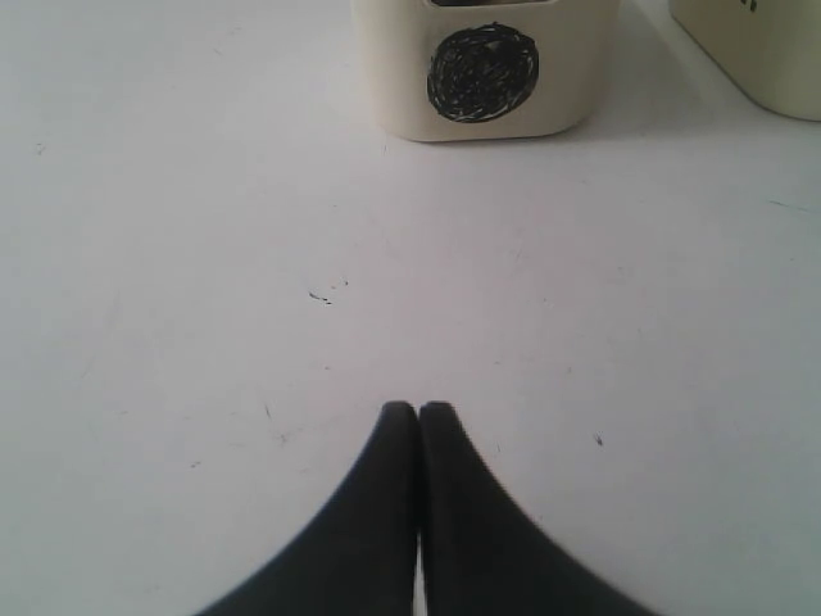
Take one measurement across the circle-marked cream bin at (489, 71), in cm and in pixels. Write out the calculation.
True span: about 15.5 cm
Edges: (366, 70), (606, 70)
Span in the image = 606 - 366 = 240 px
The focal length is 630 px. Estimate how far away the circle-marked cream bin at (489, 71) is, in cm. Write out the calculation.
Depth = focal length * true span / span in the image = 630 * 15.5 / 240 = 40.7 cm
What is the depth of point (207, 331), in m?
0.310
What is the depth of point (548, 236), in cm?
35.4
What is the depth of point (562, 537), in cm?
22.8
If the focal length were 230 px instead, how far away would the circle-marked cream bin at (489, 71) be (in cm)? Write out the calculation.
Depth = focal length * true span / span in the image = 230 * 15.5 / 240 = 14.9 cm
